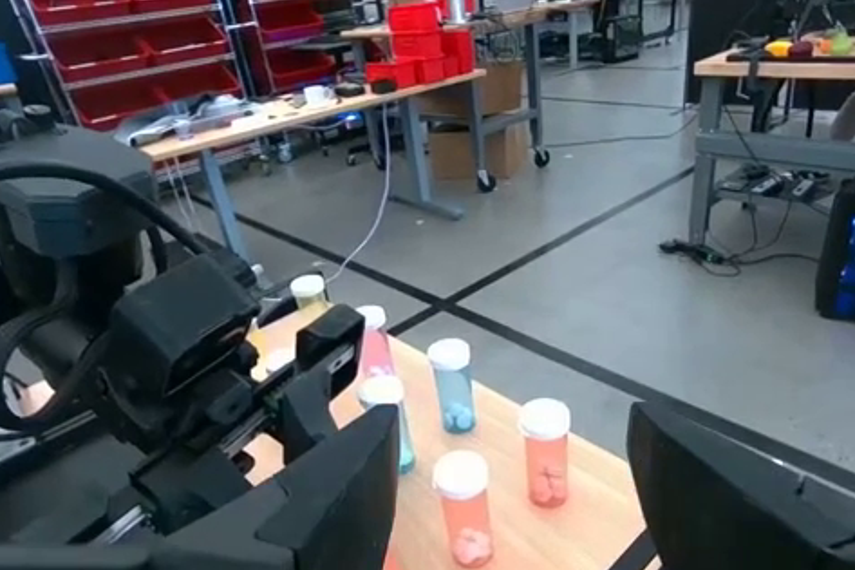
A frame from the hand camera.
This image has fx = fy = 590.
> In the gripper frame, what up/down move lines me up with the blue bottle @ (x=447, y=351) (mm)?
90 millimeters down
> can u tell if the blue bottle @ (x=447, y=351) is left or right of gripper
Left
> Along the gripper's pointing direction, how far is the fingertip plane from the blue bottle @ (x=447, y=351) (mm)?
245 millimeters
